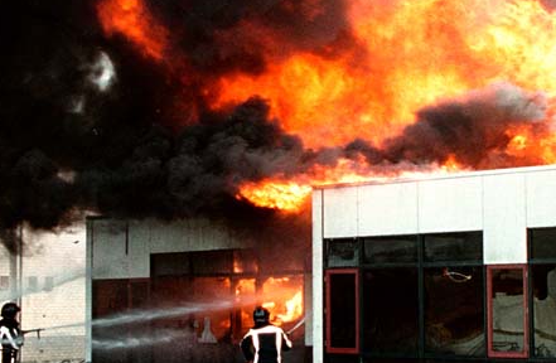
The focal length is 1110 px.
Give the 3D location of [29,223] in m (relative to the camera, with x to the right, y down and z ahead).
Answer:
(-5.10, 0.87, 22.79)

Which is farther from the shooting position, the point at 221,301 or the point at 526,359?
the point at 221,301

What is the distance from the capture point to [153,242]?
21985 mm

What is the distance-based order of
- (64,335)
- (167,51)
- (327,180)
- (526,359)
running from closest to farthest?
(526,359) < (327,180) < (167,51) < (64,335)

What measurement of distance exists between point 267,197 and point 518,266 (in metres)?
4.97

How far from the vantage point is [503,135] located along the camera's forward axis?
61.7ft

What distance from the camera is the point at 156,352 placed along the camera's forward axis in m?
21.8

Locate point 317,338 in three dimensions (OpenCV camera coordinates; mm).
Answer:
(614, 2463, 17373)

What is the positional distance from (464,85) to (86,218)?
845 centimetres

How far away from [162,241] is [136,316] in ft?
5.48

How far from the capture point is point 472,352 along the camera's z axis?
15.9m

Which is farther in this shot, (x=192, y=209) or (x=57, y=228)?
(x=57, y=228)

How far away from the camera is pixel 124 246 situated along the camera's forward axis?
22.7 meters

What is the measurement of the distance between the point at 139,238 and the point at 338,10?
6.11 metres

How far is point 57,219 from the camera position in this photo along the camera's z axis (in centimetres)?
2220

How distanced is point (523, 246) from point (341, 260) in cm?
314

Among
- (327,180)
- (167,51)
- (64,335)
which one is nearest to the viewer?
(327,180)

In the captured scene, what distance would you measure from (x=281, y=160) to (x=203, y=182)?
1.49 meters

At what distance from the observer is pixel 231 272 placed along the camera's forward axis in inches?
801

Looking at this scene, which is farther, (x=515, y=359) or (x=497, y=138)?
(x=497, y=138)

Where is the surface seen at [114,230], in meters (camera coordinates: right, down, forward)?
(-3.38, 1.00, 22.87)

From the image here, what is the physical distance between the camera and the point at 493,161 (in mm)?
18931

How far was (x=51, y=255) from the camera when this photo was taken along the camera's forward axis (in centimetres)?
3334
